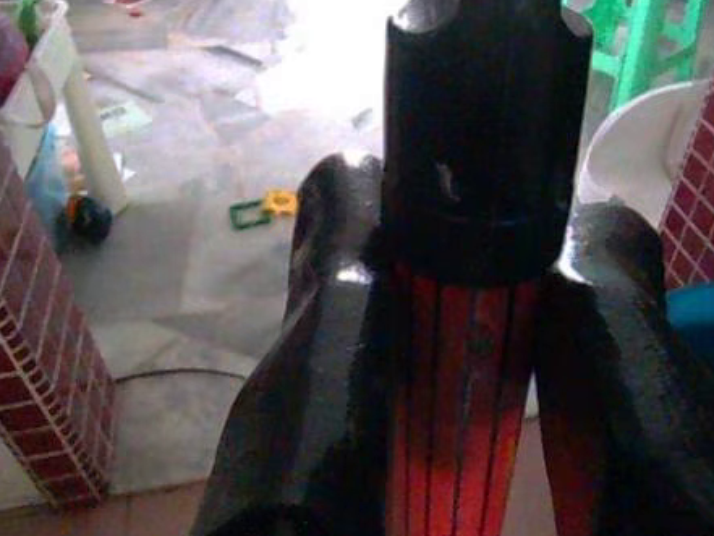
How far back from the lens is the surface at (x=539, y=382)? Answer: I'd say 8.6 centimetres.
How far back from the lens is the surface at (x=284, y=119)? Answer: I'd say 152.1 centimetres.
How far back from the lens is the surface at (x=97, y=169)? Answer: I'd say 121.4 centimetres.
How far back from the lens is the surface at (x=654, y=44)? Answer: I'd say 138.8 centimetres.
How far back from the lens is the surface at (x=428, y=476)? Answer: I'd say 10.2 centimetres.
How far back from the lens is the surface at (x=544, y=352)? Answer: I'd say 8.3 centimetres.
